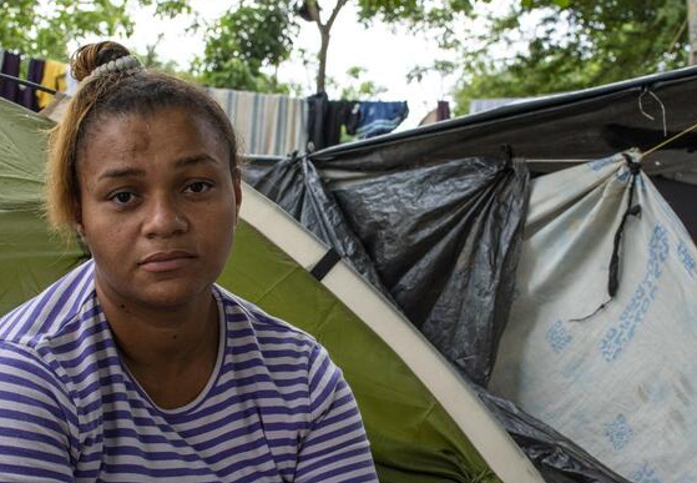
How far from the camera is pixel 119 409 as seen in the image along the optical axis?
117 cm

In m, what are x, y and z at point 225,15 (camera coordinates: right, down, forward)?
(-1.29, -2.35, 9.58)

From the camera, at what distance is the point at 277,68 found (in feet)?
32.8

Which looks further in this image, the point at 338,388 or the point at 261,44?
the point at 261,44

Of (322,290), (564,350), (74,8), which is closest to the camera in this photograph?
(322,290)

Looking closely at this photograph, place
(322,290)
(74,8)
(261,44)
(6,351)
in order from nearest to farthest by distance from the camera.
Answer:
(6,351), (322,290), (261,44), (74,8)

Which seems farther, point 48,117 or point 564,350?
point 564,350

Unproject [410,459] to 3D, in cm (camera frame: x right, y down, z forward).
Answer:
(13, 44, 185)

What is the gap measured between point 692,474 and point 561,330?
58 cm

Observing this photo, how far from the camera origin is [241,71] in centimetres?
947

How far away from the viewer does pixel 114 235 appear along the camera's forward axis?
1.21m

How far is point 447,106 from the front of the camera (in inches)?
252

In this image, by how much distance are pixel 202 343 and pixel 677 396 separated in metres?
1.86

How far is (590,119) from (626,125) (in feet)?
0.41

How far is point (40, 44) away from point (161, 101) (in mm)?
11859

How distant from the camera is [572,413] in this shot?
9.38ft

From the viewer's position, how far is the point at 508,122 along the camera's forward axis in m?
3.04

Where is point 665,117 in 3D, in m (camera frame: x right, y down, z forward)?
(1.01, -0.39, 2.93)

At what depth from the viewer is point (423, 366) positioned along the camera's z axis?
6.93 feet

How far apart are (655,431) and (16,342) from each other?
211 centimetres

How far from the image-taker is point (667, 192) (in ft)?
11.7

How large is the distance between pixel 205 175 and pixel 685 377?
1.95 meters
